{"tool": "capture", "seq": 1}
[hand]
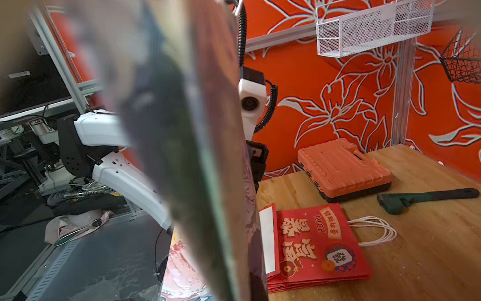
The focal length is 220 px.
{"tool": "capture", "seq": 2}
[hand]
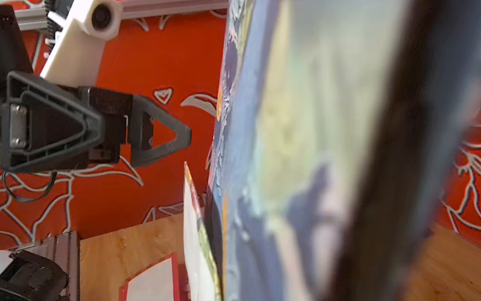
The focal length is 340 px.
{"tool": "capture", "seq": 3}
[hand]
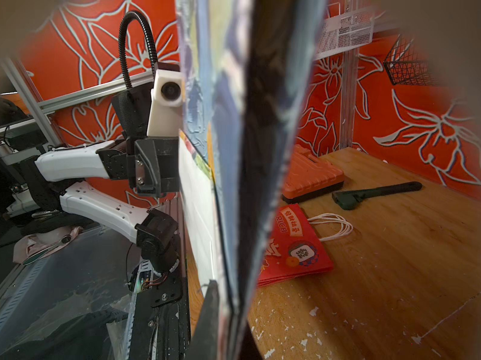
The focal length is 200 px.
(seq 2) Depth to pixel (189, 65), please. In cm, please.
76.1 cm

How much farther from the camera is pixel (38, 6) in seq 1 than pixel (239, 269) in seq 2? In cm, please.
51.2 cm

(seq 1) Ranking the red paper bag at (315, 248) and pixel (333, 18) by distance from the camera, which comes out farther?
Pixel (333, 18)

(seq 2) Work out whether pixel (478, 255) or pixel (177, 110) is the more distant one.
Pixel (177, 110)

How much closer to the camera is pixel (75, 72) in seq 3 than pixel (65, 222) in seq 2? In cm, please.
21.5 cm

